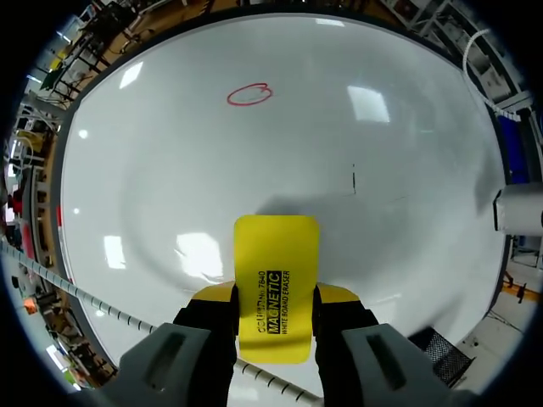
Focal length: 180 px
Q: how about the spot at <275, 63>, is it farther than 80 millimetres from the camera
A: Yep.
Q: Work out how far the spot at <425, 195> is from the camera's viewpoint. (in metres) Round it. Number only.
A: 0.13
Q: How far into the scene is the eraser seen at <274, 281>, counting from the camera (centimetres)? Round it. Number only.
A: 9
